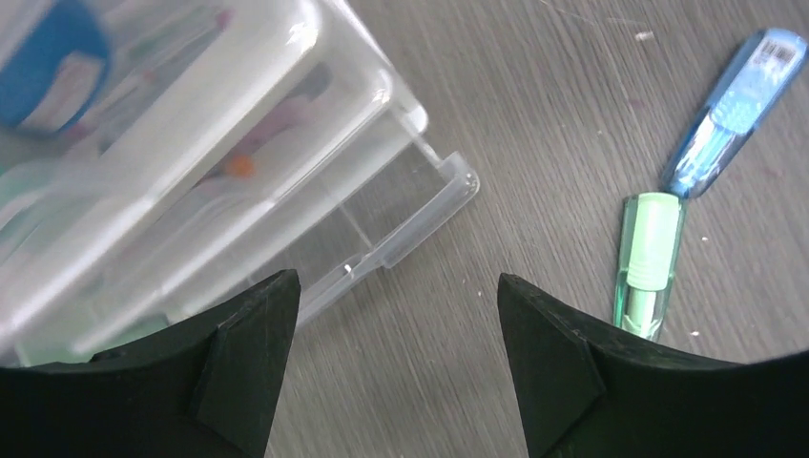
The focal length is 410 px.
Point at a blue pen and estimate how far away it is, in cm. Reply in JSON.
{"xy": [768, 61], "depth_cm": 19.1}
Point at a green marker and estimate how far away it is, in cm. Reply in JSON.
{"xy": [653, 209], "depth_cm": 20.5}
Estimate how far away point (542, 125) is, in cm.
23.2
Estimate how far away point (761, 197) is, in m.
0.20
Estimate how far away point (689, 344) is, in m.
0.21
